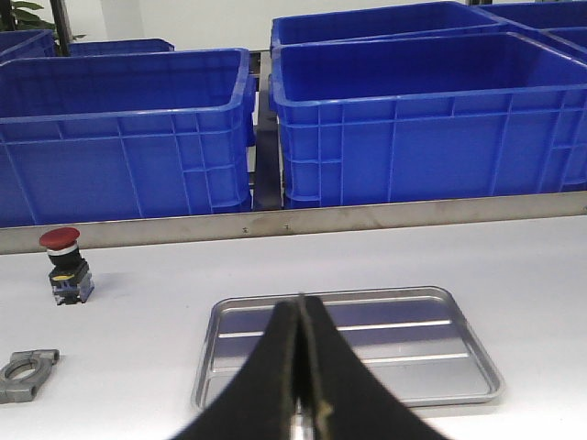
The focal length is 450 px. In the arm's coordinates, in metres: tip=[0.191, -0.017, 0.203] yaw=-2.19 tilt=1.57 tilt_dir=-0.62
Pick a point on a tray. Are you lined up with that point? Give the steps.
Tray: at (458, 343)
Where the gripper would land if lowered vertically: below the picture
Offset right in the picture ≈ 0.133 m
Offset up in the picture ≈ 0.236 m
Picture right, in the arm's axes = (cos(yaw), sin(yaw)) = (cos(-2.19), sin(-2.19)) = (-0.580, -0.814)
Picture up, in the arm's axes = (-sin(yaw), cos(yaw)) = (0.814, -0.580)
Move = offset right · picture right + offset up · picture up = 0.133 · (-0.580, -0.814) + 0.236 · (0.814, -0.580) = (0.115, -0.245) m
Goal = tip + move = (0.191, -0.017) + (0.115, -0.245) = (0.306, -0.262) m
Distance to move = √(0.115² + (-0.245)²) = 0.271 m
Lined up (within 0.02 m)? 0.271 ≥ 0.02, so no
